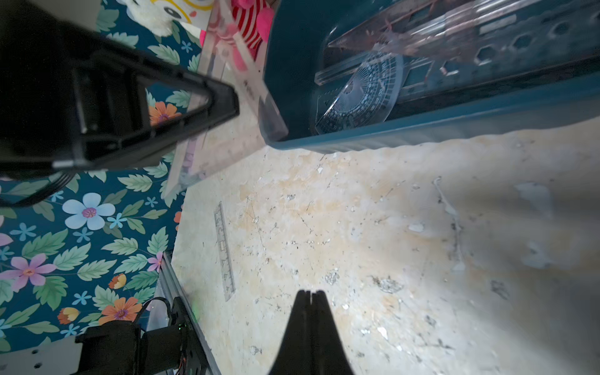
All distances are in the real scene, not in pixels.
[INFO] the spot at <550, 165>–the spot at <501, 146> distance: 2.2 cm
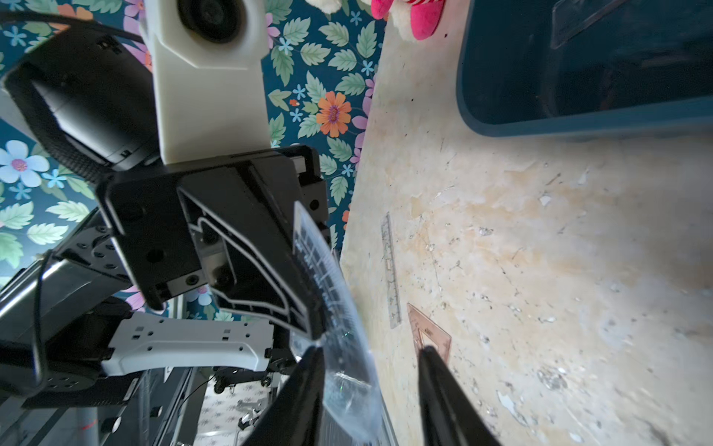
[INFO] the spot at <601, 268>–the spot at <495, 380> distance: 10.2 cm
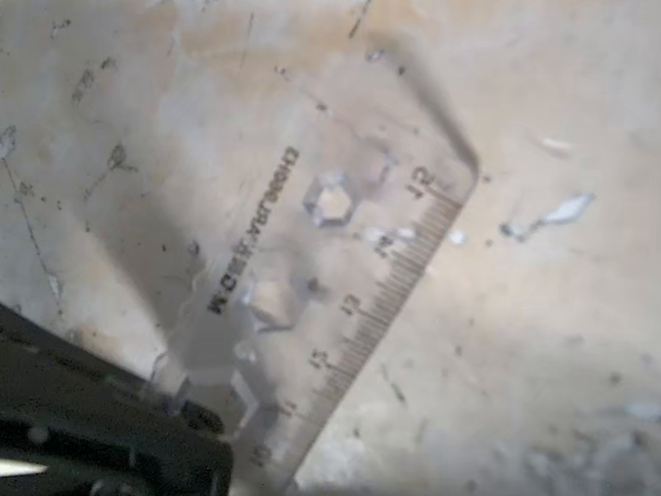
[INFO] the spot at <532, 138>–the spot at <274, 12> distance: 4.9 cm
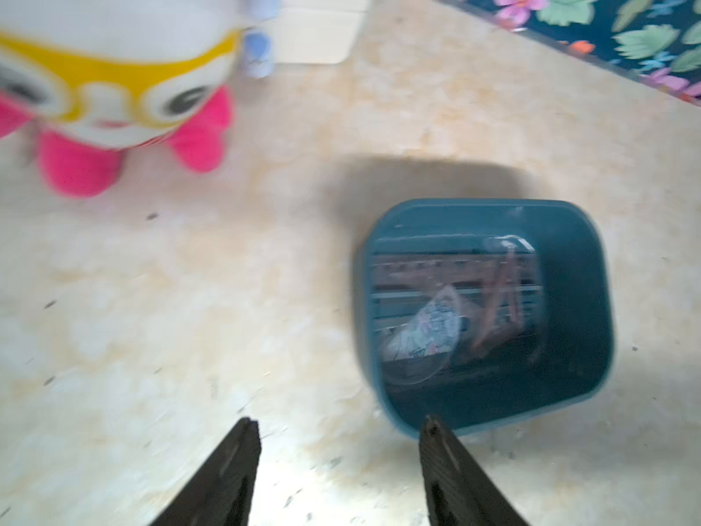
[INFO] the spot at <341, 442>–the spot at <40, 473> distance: 20.9 cm
